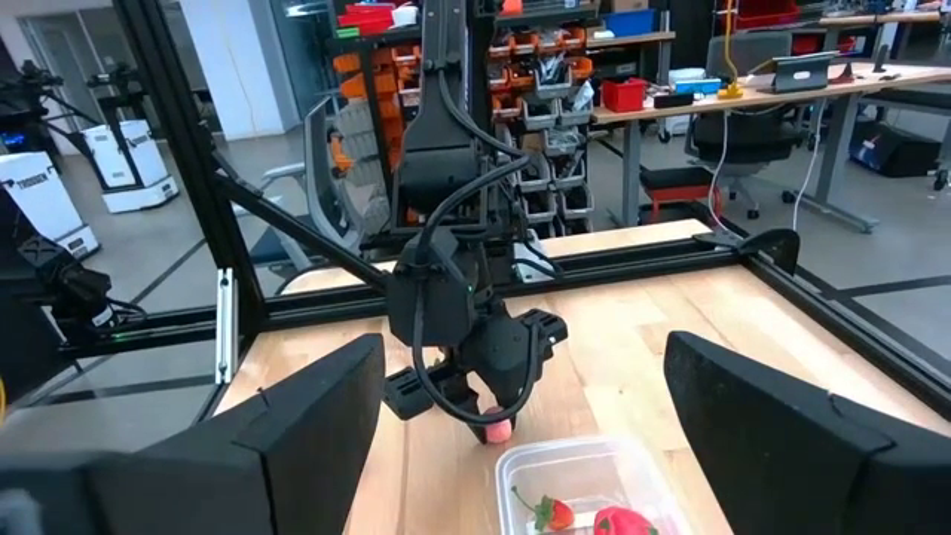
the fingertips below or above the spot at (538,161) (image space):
below
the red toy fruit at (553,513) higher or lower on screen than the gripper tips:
lower
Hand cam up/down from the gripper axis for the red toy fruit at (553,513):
down
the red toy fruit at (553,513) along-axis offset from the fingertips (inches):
7.4
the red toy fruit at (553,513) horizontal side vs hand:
right
